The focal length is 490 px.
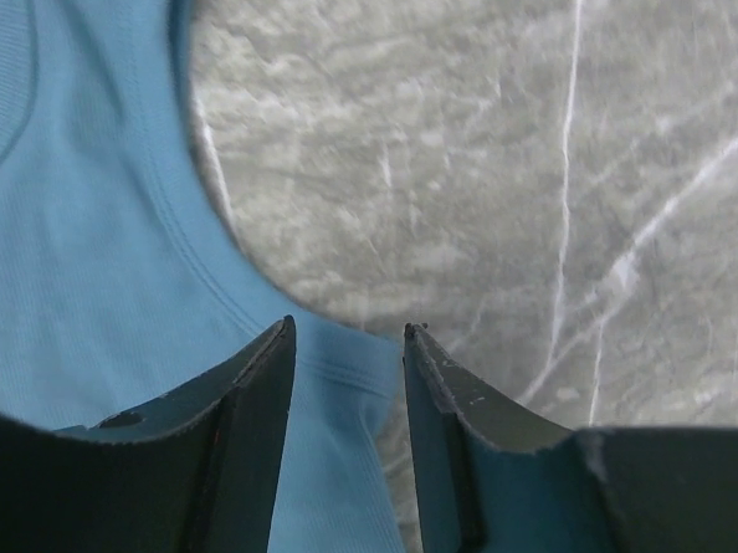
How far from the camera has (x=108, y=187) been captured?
188 mm

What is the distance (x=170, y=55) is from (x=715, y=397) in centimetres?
26.0

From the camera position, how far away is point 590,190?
202 millimetres

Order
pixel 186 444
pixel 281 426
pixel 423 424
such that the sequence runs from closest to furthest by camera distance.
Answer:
pixel 186 444
pixel 423 424
pixel 281 426

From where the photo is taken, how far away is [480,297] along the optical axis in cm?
19.6

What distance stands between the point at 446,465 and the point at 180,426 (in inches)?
1.55

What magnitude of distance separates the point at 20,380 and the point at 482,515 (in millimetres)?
191

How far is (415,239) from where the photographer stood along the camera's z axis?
0.641 feet

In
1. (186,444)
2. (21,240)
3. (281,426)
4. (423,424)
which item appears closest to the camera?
(186,444)

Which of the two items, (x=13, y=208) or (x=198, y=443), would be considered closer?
(x=198, y=443)

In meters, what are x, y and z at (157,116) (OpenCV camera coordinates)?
(-0.083, -0.063, 0.189)

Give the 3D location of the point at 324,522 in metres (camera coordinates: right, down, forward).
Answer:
(-0.017, 0.095, 0.187)

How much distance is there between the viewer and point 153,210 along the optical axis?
188 mm

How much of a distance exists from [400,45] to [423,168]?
5.2cm

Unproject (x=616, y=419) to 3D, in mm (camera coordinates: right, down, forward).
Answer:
(101, 58, 197)

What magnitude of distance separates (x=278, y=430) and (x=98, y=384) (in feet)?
0.327

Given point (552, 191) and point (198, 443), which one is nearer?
point (198, 443)

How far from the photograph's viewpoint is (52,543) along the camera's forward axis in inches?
1.68

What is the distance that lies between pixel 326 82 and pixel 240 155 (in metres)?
0.046

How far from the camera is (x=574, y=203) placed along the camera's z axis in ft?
0.659

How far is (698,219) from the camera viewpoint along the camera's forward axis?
20.4cm

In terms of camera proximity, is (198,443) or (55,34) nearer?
(198,443)

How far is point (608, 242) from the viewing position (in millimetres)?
201
